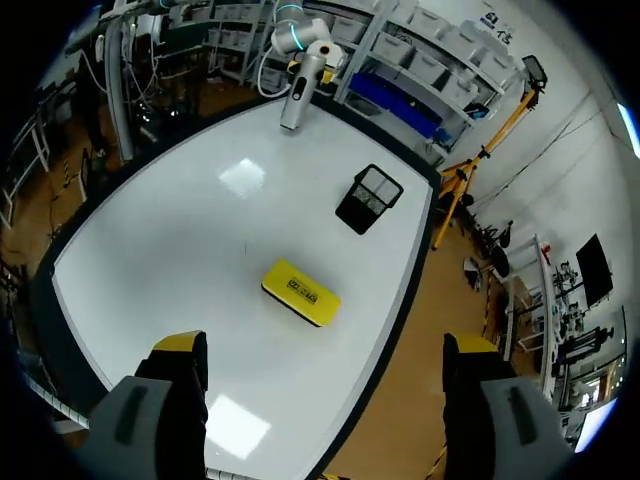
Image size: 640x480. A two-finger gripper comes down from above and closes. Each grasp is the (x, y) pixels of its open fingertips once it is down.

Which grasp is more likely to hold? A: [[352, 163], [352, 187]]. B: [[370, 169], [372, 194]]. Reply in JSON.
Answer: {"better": "B", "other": "finger_hits_object"}

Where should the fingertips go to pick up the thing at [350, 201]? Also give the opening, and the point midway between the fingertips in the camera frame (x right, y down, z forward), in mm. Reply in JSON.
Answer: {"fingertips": [[347, 184], [384, 219]], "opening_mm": 90, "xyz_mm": [70, -74, 354]}

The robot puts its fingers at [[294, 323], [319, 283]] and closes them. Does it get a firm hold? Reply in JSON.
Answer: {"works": true}

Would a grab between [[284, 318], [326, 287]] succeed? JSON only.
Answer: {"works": true}

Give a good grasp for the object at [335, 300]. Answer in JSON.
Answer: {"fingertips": [[276, 312], [305, 272]]}

